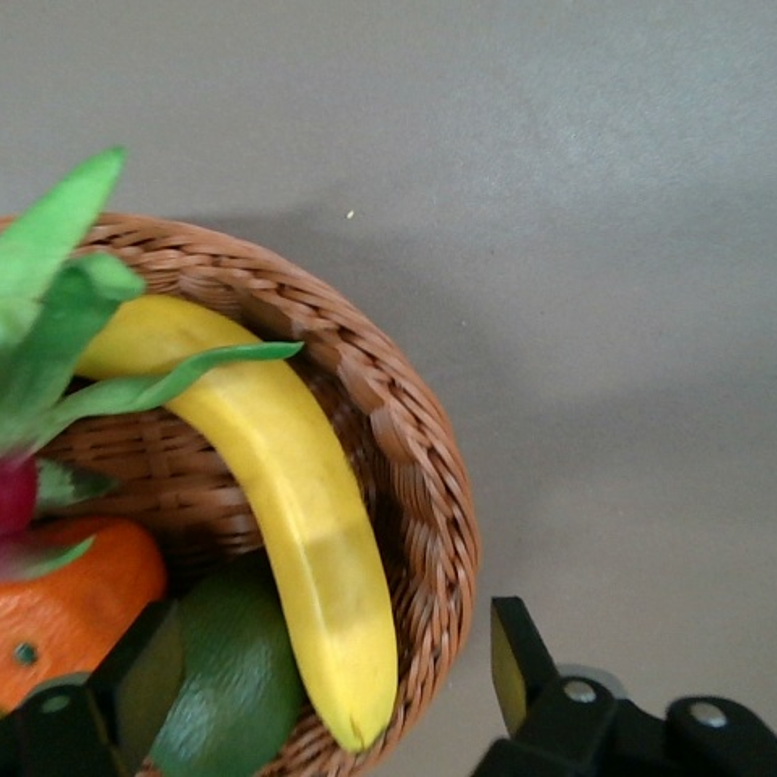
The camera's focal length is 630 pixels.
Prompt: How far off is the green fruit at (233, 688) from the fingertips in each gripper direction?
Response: 40mm left; 53mm down; 53mm forward

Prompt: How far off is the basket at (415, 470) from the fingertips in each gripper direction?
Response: 25mm right; 24mm up; 63mm forward

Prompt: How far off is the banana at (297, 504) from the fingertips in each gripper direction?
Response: 17mm left; 13mm up; 59mm forward

